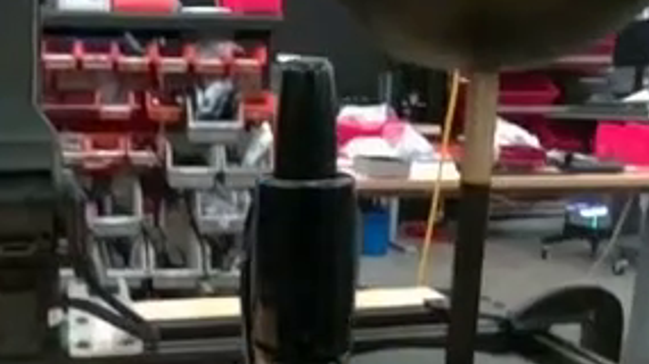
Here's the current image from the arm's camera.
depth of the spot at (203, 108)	200.4 cm.
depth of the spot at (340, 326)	7.8 cm.
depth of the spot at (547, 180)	232.9 cm.
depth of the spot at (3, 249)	44.2 cm.
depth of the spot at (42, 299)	45.7 cm.
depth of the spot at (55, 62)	192.6 cm.
